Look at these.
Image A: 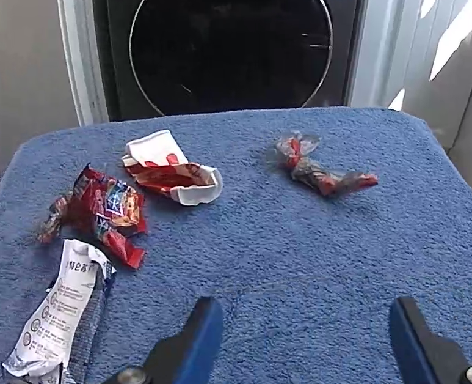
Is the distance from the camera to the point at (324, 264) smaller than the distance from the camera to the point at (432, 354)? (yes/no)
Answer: No
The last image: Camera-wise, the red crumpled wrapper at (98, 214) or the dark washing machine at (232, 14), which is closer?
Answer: Should be the red crumpled wrapper.
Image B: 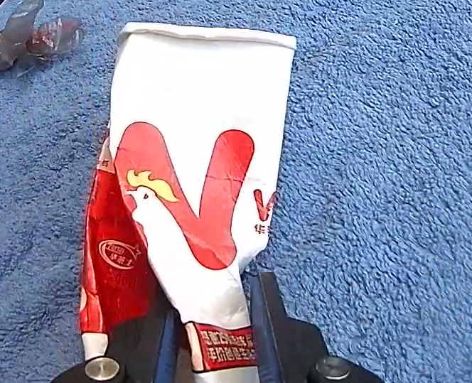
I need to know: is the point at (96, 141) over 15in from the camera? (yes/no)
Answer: No
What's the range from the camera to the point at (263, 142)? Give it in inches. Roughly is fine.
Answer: 5in or so.
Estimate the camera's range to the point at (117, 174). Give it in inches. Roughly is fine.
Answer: Its depth is about 5in.
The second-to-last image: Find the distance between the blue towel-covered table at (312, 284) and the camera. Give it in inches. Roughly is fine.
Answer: Approximately 12in.
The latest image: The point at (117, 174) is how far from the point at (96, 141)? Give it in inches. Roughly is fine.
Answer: Straight line: 3in.
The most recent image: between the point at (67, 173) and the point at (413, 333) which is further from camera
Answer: Farther: the point at (67, 173)
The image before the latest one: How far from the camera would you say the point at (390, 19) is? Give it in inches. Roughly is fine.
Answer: It's 33in away.
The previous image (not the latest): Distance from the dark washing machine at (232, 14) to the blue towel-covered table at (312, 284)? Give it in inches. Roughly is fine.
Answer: Approximately 27in.
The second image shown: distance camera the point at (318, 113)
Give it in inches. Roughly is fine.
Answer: 7in or so.
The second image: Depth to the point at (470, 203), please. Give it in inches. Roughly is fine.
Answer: About 5in.
